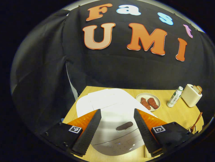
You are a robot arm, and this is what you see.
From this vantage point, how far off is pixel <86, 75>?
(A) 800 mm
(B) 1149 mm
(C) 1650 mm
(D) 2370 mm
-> A
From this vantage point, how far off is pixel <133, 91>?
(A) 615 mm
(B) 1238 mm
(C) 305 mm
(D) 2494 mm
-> A
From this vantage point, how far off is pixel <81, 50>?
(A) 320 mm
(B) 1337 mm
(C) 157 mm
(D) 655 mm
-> D
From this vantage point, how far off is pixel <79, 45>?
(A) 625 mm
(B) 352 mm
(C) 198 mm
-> A
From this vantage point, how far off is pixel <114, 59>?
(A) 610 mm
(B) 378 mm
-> A
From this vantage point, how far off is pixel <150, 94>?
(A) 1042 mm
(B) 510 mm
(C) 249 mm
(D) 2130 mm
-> B
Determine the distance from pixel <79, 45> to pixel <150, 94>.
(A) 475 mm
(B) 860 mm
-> B
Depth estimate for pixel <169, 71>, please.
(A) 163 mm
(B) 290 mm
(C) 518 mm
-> C
